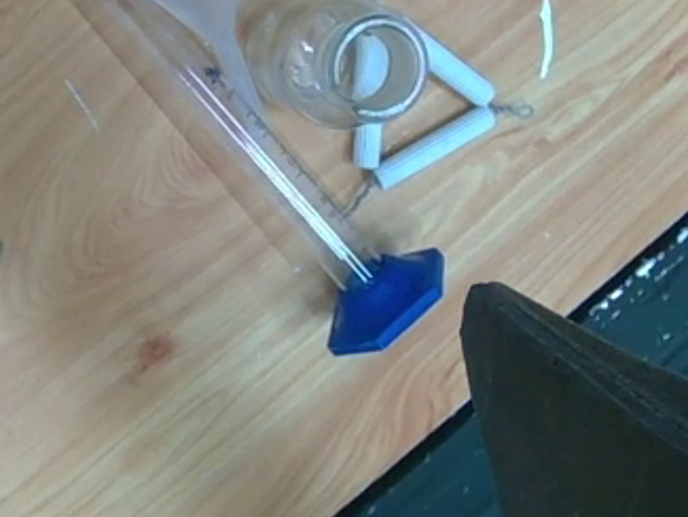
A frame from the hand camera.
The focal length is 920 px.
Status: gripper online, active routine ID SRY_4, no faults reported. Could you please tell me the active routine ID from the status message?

SRY_4

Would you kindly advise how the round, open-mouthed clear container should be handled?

Gently, as it may be breakable.

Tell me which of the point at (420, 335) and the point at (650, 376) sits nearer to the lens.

point at (650, 376)

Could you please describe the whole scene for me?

Several items, including clear glassware and white rods joined into a triangle, lie on a surface with a wood-grain pattern. A dark gripper finger reaches in from the lower right, and a dark, worn-looking surface shows beyond the edge.

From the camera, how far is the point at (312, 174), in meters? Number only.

0.372

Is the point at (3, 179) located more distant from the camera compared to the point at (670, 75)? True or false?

False.

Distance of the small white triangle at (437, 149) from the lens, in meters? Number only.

0.383

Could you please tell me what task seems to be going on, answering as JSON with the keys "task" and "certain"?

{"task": "possibly handling or picking up items on a tabletop", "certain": false}

